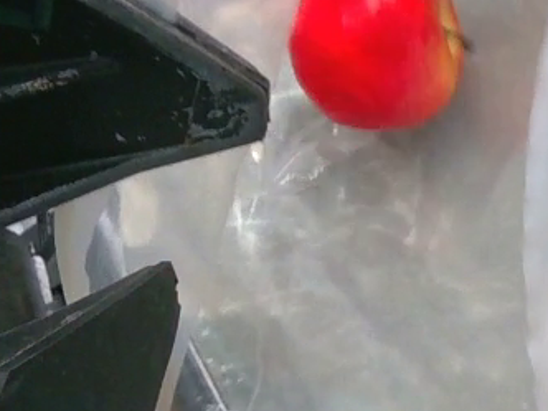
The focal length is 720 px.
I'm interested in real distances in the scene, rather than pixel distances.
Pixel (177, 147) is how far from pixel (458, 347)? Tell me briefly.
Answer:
Straight-line distance, pixel (458, 347) to pixel (177, 147): 21.0 cm.
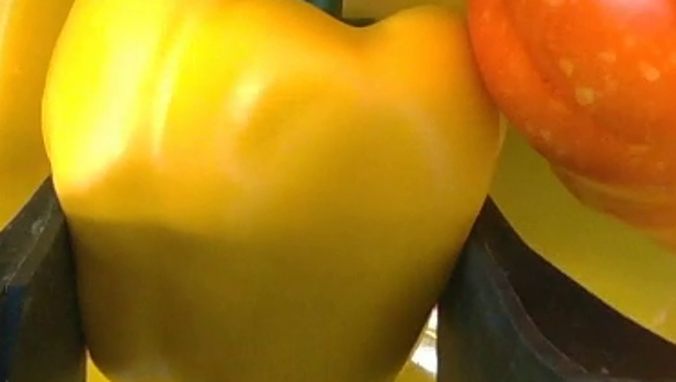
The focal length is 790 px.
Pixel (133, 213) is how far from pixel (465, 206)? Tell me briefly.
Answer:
Straight-line distance, pixel (465, 206) to pixel (133, 213): 4.3 cm.
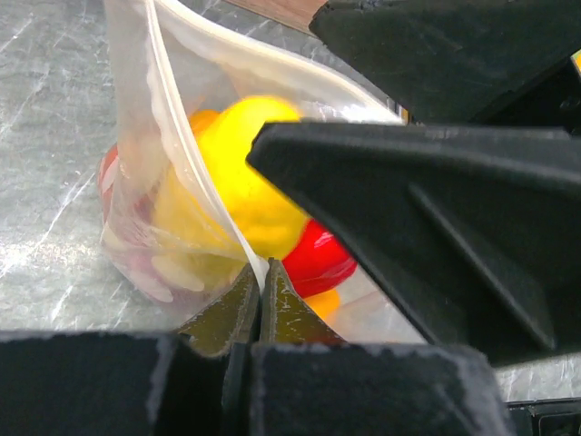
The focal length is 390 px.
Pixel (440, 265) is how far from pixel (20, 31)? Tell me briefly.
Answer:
Straight-line distance, pixel (20, 31) to pixel (440, 265): 36.8 cm.
